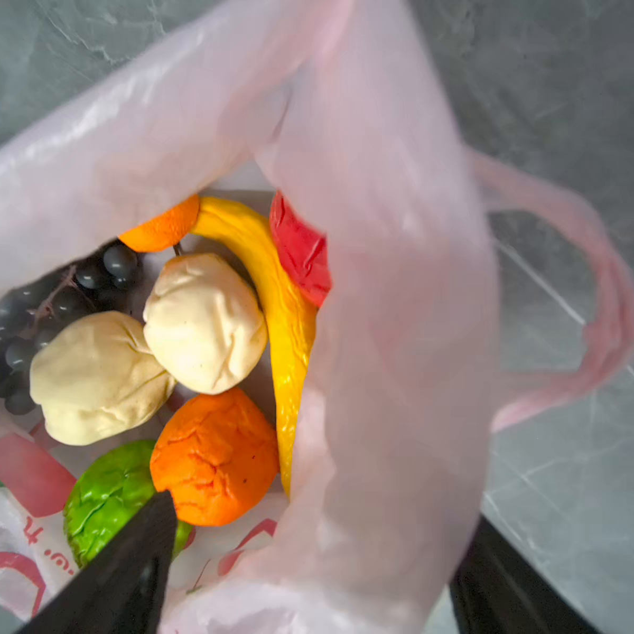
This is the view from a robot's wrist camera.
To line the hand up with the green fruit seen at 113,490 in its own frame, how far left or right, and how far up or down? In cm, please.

10.3 cm to the left and 8.5 cm down

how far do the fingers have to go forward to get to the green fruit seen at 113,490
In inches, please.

roughly 2.8 in

